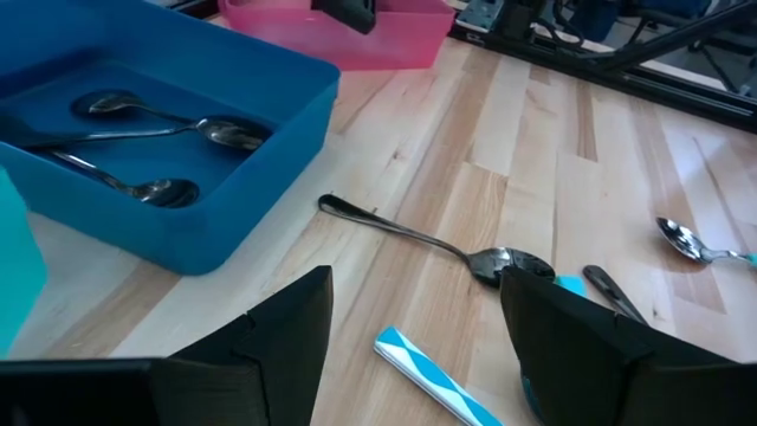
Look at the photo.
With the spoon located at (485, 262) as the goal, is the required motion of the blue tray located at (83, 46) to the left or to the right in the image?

right

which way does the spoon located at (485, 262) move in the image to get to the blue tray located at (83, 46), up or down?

up

